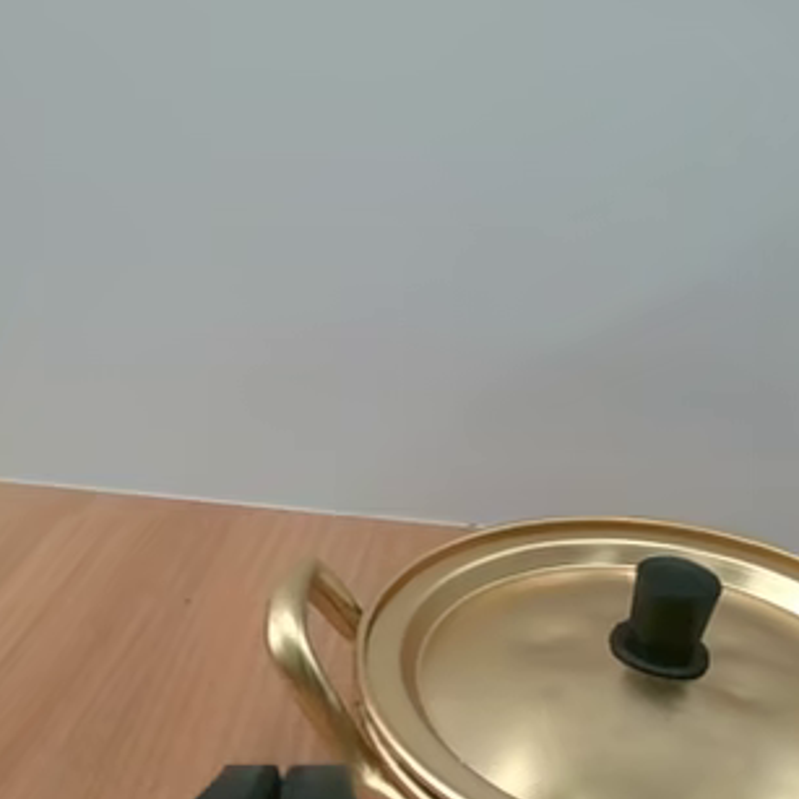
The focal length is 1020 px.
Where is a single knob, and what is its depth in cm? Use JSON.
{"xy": [664, 612], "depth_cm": 26.0}
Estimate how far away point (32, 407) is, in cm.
50.0
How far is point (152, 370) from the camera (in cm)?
48.4
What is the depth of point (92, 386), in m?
0.491
